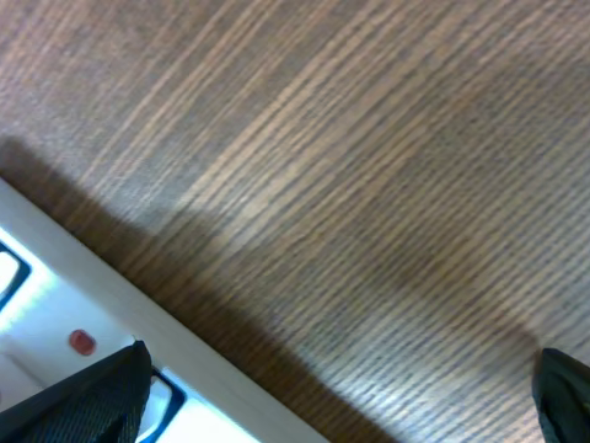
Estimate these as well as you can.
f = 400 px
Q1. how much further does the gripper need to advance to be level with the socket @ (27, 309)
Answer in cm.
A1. 1.2 cm

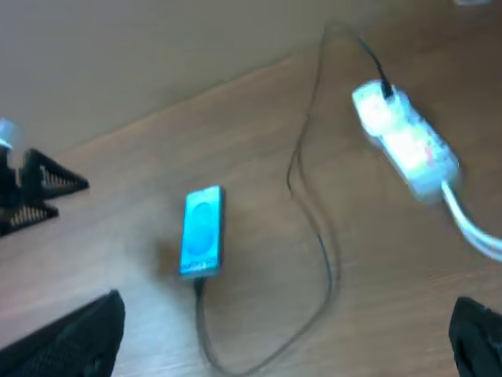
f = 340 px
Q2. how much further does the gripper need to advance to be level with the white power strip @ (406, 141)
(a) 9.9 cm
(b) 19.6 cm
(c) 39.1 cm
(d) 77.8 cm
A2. c

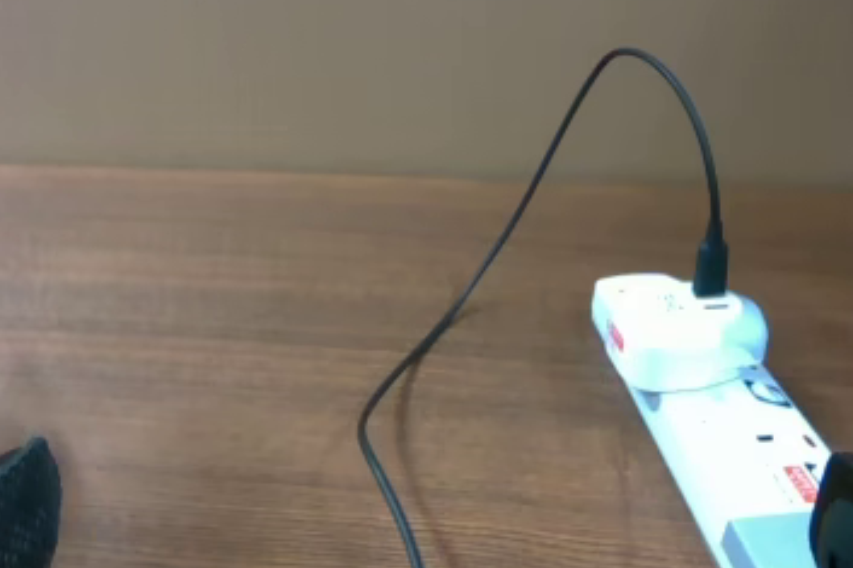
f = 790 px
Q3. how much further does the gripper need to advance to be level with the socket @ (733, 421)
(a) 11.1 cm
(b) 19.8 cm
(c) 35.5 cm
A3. b

